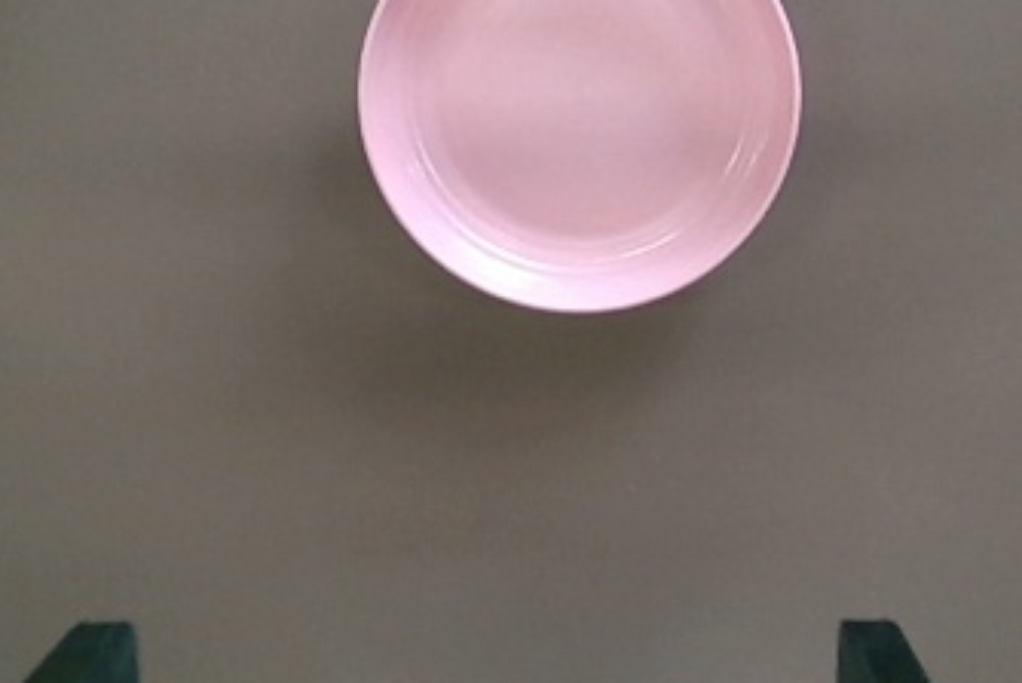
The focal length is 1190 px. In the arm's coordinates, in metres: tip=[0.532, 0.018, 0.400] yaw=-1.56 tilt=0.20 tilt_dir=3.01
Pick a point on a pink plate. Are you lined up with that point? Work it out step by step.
Pink plate: pixel (579, 78)
Where the gripper would land: (568, 86)
Gap right in the image ≈ 0.006 m
Gap up in the image ≈ 0.004 m
Image right, in the arm's axes = (cos(yaw), sin(yaw)) = (cos(-1.56), sin(-1.56)) = (0.011, -1.000)
Image up, in the arm's axes = (-sin(yaw), cos(yaw)) = (1.000, 0.011)
Move = gap right × image right + gap up × image up = 0.006 × (0.011, -1.000) + 0.004 × (1.000, 0.011) = (0.004, -0.006) m
New position = tip + move = (0.532, 0.018) + (0.004, -0.006) = (0.536, 0.012) m
Distance to move = √(0.004² + (-0.006)²) = 0.007 m
Lined up (within 0.02 m)? 0.007 < 0.02, so yes
